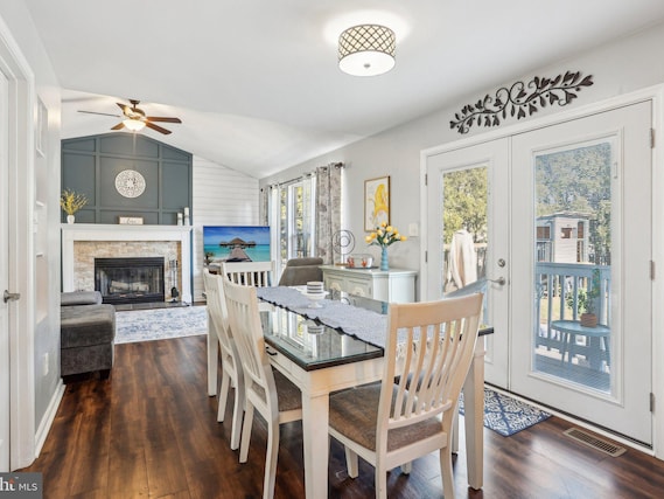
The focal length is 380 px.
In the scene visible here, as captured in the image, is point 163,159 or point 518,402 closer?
point 518,402

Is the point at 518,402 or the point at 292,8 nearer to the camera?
the point at 292,8

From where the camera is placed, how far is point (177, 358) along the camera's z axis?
3897 mm

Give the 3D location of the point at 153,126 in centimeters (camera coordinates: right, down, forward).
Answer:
(-244, -167, 523)

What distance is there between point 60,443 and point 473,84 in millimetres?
3666

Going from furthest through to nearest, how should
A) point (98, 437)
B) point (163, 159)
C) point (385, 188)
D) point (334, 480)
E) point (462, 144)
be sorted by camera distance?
point (163, 159) > point (385, 188) > point (462, 144) > point (98, 437) > point (334, 480)

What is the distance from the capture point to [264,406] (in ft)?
5.81

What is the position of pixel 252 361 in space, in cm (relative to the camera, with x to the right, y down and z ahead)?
(-37, 52, 179)

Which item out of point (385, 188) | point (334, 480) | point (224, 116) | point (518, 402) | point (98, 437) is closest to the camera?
point (334, 480)

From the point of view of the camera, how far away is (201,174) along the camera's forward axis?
779 centimetres

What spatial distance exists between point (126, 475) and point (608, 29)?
3543mm

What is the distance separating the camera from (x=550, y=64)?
2.60 meters

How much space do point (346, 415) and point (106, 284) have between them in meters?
6.89

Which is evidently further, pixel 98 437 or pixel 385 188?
pixel 385 188

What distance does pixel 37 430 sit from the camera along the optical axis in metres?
2.22

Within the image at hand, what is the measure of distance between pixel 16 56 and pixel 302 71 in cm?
165

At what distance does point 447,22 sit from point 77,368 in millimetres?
3703

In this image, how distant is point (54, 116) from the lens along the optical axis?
273 cm

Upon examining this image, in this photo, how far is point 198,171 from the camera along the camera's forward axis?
777 centimetres

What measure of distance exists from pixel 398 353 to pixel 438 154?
2.44 metres

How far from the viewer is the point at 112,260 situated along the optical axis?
278 inches

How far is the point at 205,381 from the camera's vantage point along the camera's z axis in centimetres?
327

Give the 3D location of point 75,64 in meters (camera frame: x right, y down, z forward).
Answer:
(-1.83, -1.31, 2.74)
